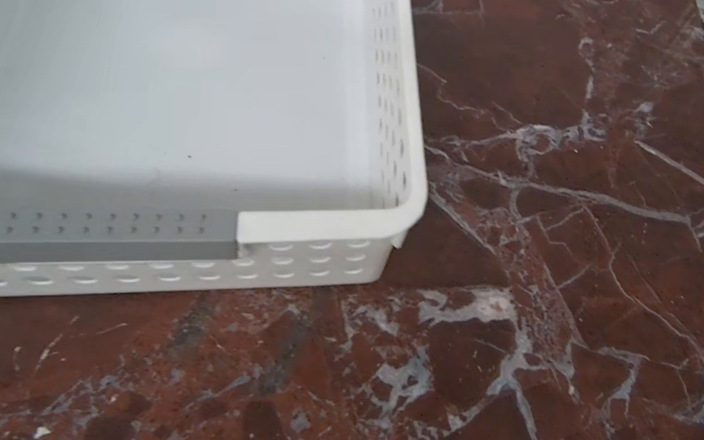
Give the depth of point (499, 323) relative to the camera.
276 mm
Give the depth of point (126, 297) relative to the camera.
276 mm
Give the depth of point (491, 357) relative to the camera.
268 mm
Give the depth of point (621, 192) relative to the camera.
314 mm
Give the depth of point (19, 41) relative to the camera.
326 mm
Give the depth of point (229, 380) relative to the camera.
262 mm
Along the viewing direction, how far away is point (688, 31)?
384 mm
